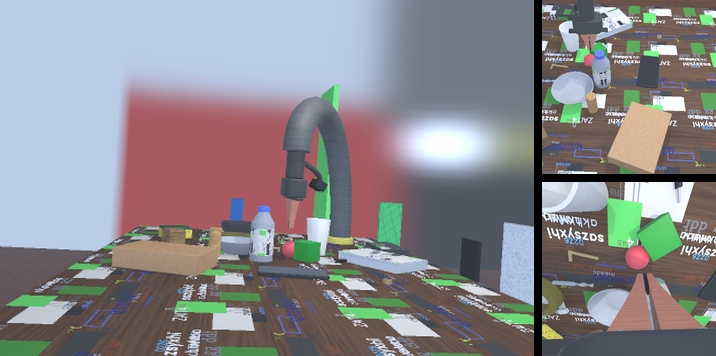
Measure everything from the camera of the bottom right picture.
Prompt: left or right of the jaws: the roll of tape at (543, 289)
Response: left

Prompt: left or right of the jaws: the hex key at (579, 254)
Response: left

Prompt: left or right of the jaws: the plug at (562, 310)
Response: left

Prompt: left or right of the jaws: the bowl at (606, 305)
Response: left

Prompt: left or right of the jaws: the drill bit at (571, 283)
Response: left

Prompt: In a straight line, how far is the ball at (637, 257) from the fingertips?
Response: ~3.9 centimeters

